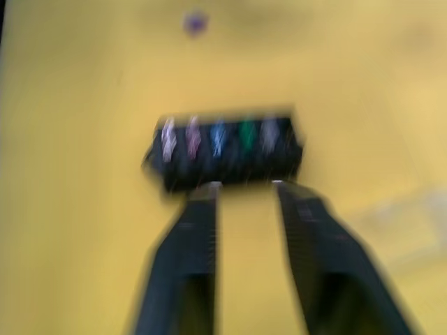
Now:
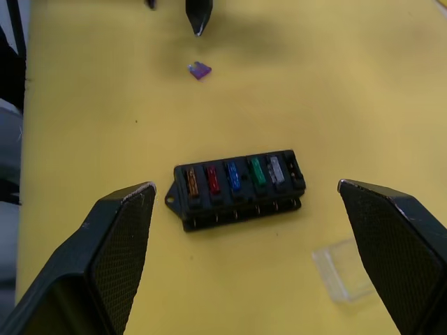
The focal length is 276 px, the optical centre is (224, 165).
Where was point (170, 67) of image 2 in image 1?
[161, 20]
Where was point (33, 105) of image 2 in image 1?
[9, 59]
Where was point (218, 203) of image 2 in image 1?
[197, 171]
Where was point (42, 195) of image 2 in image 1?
[15, 156]
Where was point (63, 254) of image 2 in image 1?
on the gripper
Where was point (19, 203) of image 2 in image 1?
out of view
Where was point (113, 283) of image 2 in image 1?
on the gripper
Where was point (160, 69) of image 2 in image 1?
[149, 22]
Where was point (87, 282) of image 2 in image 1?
on the gripper
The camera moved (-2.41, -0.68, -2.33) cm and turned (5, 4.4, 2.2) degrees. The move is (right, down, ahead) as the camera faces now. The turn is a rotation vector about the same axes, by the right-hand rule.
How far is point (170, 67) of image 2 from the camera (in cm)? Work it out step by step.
In image 1: (161, 20)
Lens distortion: small
Without the rotation = (161, 20) rotated by (-5, -4.4, -2.2) degrees = (136, 50)
Shift in x = 136 − 170 = -34 px
Pixels from centre = 136 − 224 = -88 px
Depth = (focal length × move right − pixels from centre × move ahead) ÷ shift = (276 × (-2.41) − (-88) × (-2.33)) ÷ (-34) = (-665.16 − 205.04) ÷ (-34) = -870.2 ÷ (-34) = 25.6 cm
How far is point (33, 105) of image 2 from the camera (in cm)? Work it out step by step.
In image 1: (9, 59)
Lens distortion: small
Without the rotation = (9, 59) rotated by (-5, -4.4, -2.2) degrees = (-24, 89)
Shift in x = -24 − 33 = -57 px
Pixels from centre = -24 − 224 = -248 px
Depth = (focal length × move right − pixels from centre × move ahead) ÷ shift = (276 × (-2.41) − (-248) × (-2.33)) ÷ (-57) = (-665.16 − 577.84) ÷ (-57) = -1243 ÷ (-57) = 21.8 cm
